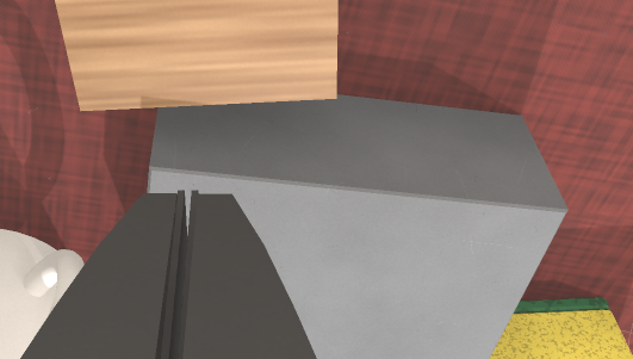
Q: Is the camera closer to the box at [378, 224] than to the block at [200, 17]?
A: Nope.
Q: What's the z-distance of the point at [397, 104] from the camera? No need to be exact.
A: It's roughly 27 cm from the lens.
Q: please estimate depth for the point at [566, 84]
No need to be exact.
A: Roughly 27 cm.
